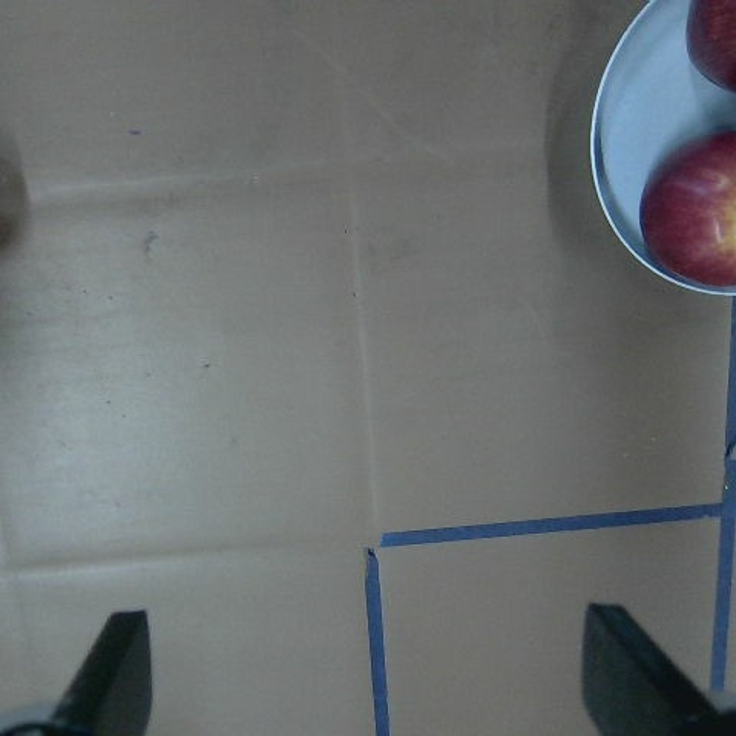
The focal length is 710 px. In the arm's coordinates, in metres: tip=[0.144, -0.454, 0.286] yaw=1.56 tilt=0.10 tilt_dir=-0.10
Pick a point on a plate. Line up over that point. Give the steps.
Plate: pixel (655, 100)
Where the gripper would land: (334, 375)
Error right in the picture ≈ 0.183 m
Error up in the picture ≈ 0.158 m
Picture right, in the arm's axes = (cos(yaw), sin(yaw)) = (cos(1.56), sin(1.56)) = (0.011, 1.000)
Picture up, in the arm's axes = (-sin(yaw), cos(yaw)) = (-1.000, 0.011)
Move = error right × picture right + error up × picture up = 0.183 × (0.011, 1.000) + 0.158 × (-1.000, 0.011) = (-0.156, 0.185) m
New position = tip + move = (0.144, -0.454) + (-0.156, 0.185) = (-0.012, -0.269) m
Distance to move = √((-0.156)² + 0.185²) = 0.242 m
Already lined up (within 0.02 m)? 0.242 ≥ 0.02, so no
